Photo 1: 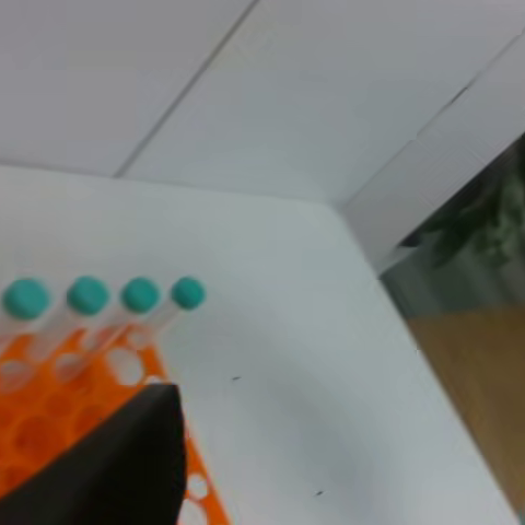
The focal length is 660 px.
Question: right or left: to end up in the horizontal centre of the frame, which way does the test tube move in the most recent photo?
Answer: right

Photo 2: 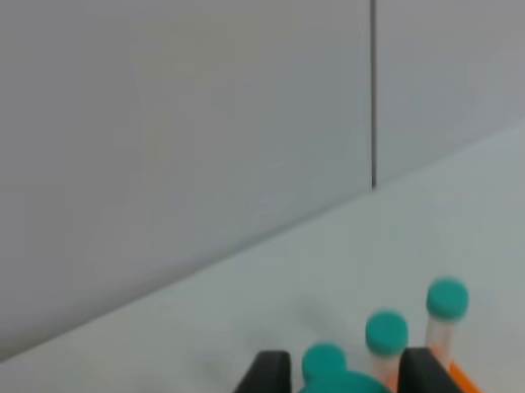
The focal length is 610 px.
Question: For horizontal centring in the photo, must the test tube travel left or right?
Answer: left

